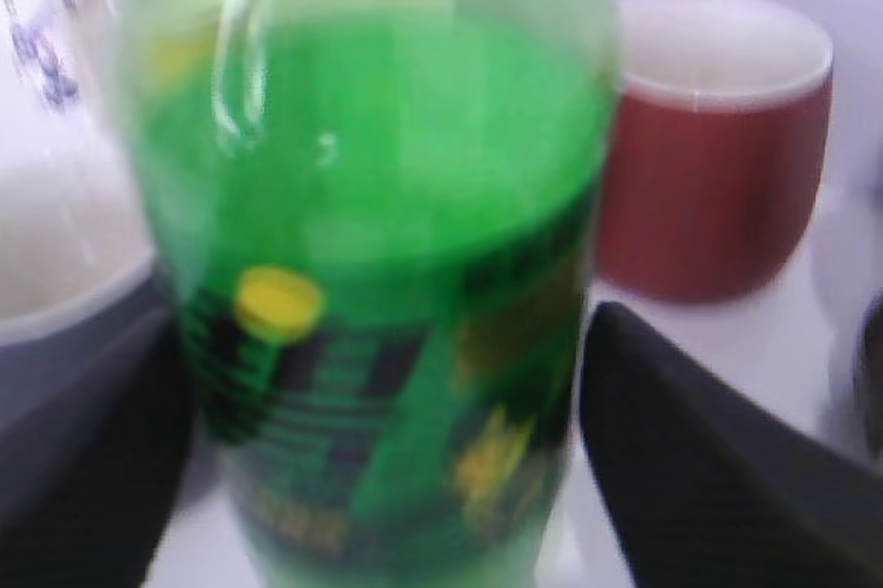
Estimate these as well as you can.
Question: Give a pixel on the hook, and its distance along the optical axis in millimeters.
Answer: I don't see any hook in this image.

